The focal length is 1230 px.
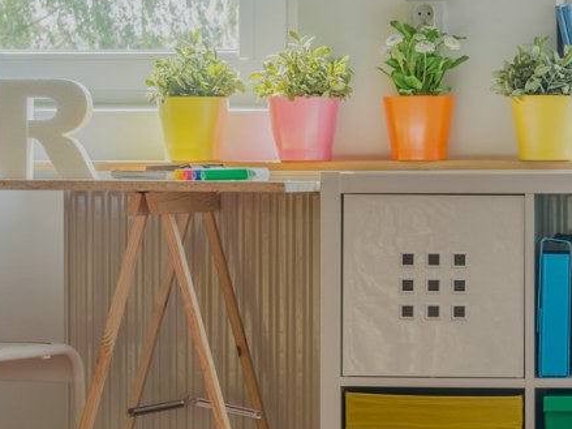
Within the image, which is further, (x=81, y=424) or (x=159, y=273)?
(x=159, y=273)

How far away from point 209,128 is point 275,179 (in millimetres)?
178

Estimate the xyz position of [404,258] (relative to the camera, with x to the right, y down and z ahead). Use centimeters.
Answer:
(22, 8, 224)

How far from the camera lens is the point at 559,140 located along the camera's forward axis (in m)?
2.49

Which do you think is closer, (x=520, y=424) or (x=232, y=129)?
(x=520, y=424)

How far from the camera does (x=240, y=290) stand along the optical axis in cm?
257

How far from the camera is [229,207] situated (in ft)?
8.44

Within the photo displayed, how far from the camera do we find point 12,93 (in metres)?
2.50

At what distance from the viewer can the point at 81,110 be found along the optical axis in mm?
2459

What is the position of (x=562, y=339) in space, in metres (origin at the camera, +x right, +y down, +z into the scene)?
(0.51, 0.23, 2.23)

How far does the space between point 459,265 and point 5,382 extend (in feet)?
3.48

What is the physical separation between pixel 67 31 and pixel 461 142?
3.06 feet

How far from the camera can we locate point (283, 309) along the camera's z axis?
256 centimetres

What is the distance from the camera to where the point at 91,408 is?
219cm

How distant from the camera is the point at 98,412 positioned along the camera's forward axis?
2605mm

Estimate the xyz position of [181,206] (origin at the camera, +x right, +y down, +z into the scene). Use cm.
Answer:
(-19, -1, 223)

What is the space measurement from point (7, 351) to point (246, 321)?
557 millimetres

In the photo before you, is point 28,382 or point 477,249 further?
point 28,382

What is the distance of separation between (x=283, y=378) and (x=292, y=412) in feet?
0.24

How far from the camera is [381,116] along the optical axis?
8.64 feet

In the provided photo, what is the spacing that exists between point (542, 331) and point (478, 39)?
688 millimetres
